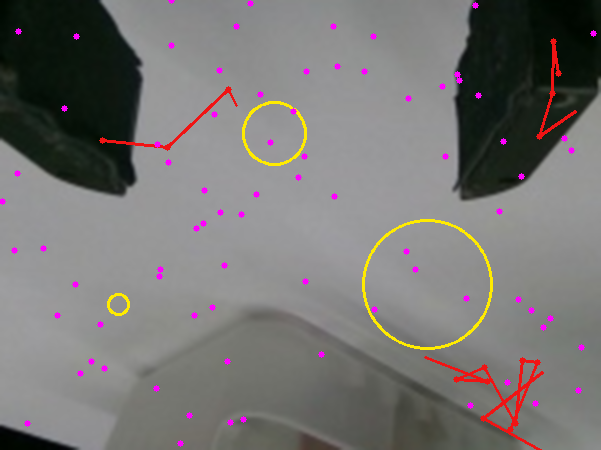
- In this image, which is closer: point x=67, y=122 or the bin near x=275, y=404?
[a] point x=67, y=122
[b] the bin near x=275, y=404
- a
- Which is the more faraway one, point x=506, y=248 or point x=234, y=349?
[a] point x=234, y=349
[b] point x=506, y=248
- a
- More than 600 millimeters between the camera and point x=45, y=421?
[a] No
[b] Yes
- a
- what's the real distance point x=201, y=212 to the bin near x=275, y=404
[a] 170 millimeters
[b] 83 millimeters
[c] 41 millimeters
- b
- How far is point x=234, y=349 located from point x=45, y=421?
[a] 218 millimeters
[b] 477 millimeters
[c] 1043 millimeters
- a
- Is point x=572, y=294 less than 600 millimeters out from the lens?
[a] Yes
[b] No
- a
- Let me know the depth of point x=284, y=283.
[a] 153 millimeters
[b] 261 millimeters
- b
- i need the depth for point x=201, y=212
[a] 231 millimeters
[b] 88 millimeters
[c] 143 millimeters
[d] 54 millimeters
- a
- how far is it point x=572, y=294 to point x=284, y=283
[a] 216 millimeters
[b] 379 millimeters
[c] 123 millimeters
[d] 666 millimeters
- c
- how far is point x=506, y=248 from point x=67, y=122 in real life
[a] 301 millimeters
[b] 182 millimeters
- b
